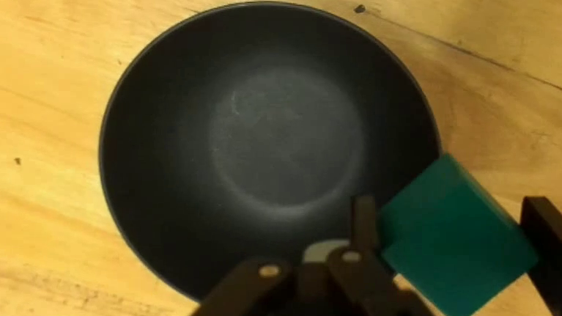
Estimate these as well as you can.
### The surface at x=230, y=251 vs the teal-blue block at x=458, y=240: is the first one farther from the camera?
Yes.

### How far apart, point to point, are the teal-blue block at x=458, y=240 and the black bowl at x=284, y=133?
0.20 meters.

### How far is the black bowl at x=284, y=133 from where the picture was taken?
0.33 meters.

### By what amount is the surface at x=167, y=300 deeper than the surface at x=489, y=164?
0.06 meters.

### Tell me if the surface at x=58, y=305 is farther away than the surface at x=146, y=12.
Yes.

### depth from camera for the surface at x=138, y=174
0.31 meters.

